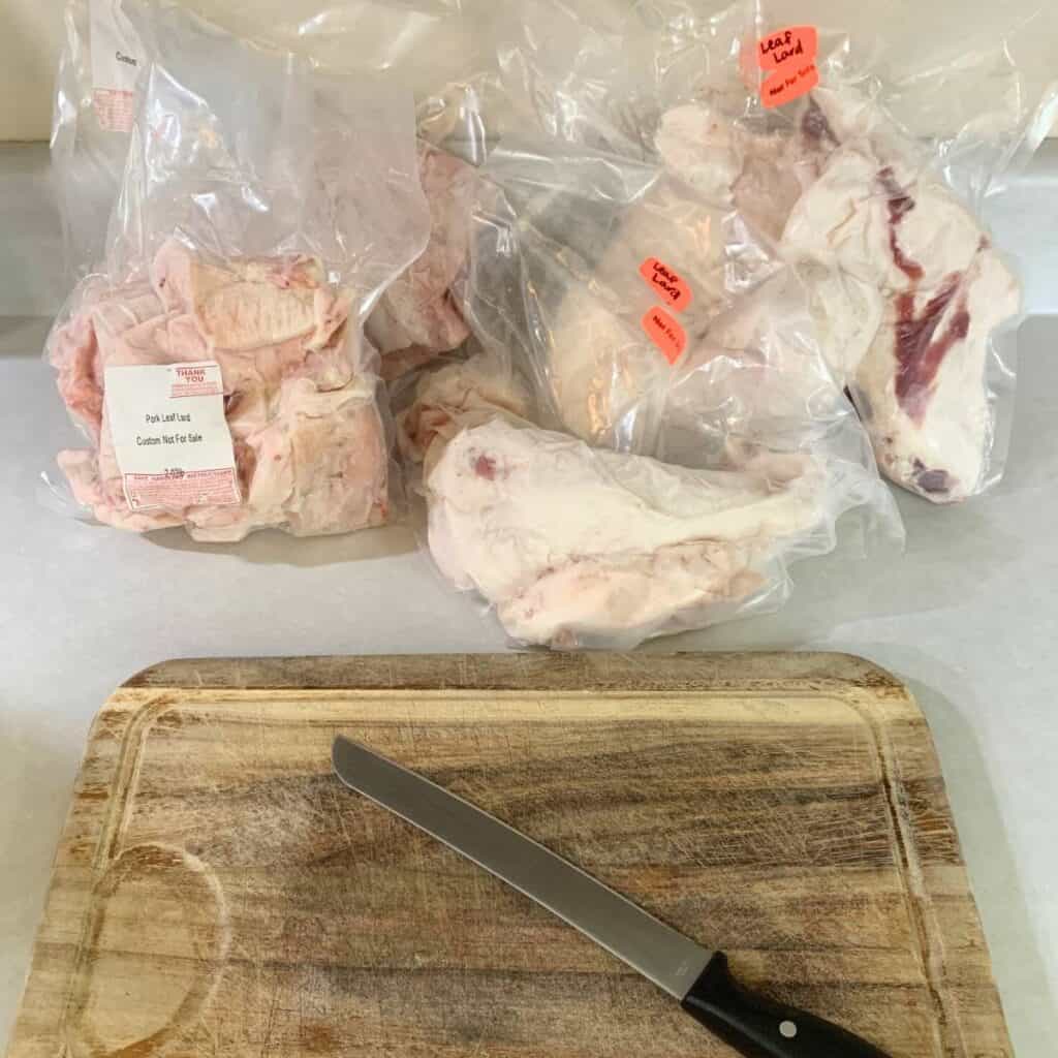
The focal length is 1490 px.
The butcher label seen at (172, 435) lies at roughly 84 centimeters from the camera.
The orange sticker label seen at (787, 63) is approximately 4 centimeters in width.
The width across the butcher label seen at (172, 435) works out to 7 centimeters.
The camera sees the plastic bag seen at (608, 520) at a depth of 83 centimeters.
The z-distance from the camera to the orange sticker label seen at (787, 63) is 85 centimeters.
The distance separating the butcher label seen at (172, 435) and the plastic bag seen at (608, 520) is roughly 25 centimeters.
